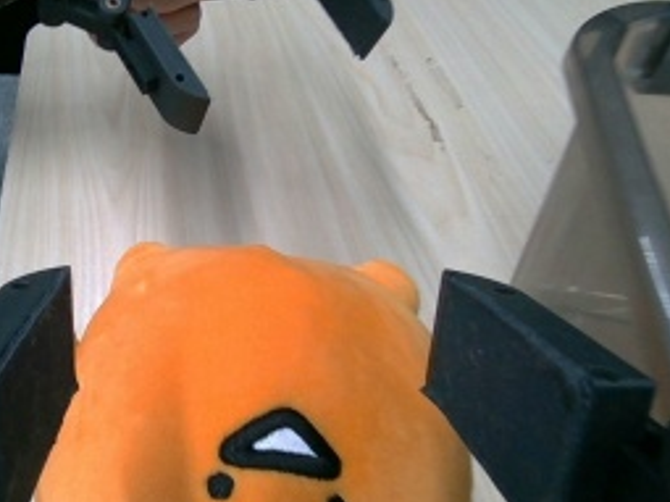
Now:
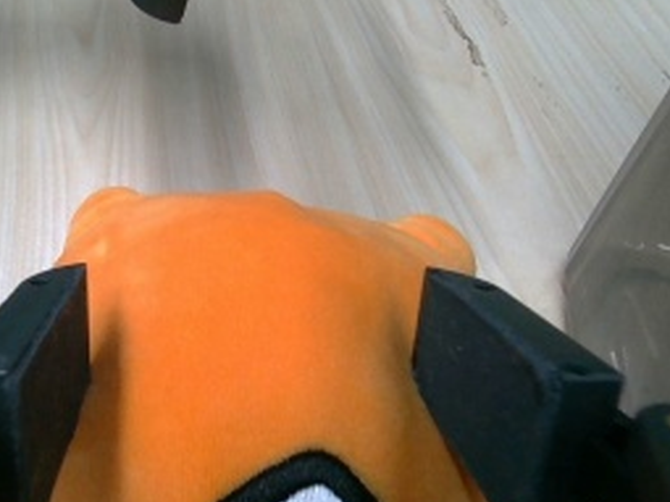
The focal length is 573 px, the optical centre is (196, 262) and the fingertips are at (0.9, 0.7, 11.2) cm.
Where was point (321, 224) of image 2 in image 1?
[298, 268]
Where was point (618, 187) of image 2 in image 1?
[531, 244]
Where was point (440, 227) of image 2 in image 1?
[392, 270]
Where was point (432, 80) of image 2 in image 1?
[400, 154]
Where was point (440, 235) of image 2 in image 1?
[391, 276]
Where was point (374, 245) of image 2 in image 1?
[338, 283]
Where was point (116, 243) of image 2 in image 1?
[153, 282]
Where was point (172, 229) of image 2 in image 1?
[191, 272]
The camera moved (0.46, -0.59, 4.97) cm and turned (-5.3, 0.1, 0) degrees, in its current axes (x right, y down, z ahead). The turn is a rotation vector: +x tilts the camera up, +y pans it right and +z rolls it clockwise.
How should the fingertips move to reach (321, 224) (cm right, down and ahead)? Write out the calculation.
Match in image 1: (298, 268)
Lens distortion: small
Without the rotation = (298, 268) rotated by (5.3, -0.1, 0) degrees = (297, 215)
Parallax in x = 297 - 321 = -24 px
Pixels from centre = 297 - 196 = 101 px
Depth = (focal length * move right - pixels from centre * move ahead) / parallax = (573 * 0.46 - 101 * 4.97) / (-24) = (263.58 - 501.97) / (-24) = -238.39 / (-24) = 9.9 cm
Right of the camera = (x - centre x) * depth / focal length = (321 - 196) * 9.9 / 573 = 2.2 cm
Down from the camera = (y - centre y) * depth / focal length = (224 - 262) * 9.9 / 573 = -0.7 cm
From the fingertips = (right, down, depth) - fingertips = (2.2, -0.7, 9.9) - (0.9, 0.7, 11.2) = (1.3, -1.4, -1.3) cm
Between the fingers? maybe
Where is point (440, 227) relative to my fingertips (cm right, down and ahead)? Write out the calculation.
Match in image 1: (392, 270)
Lens distortion: small
Without the rotation = (392, 270) rotated by (5.3, -0.1, 0) degrees = (391, 217)
Parallax in x = 391 - 440 = -49 px
Pixels from centre = 391 - 196 = 195 px
Depth = (focal length * move right - pixels from centre * move ahead) / parallax = (573 * 0.46 - 195 * 4.97) / (-49) = (263.58 - 969.15) / (-49) = -705.57 / (-49) = 14.4 cm
Right of the camera = (x - centre x) * depth / focal length = (440 - 196) * 14.4 / 573 = 6.1 cm
Down from the camera = (y - centre y) * depth / focal length = (227 - 262) * 14.4 / 573 = -0.9 cm
From the fingertips = (right, down, depth) - fingertips = (6.1, -0.9, 14.4) - (0.9, 0.7, 11.2) = (5.2, -1.6, 3.2) cm
Between the fingers? no
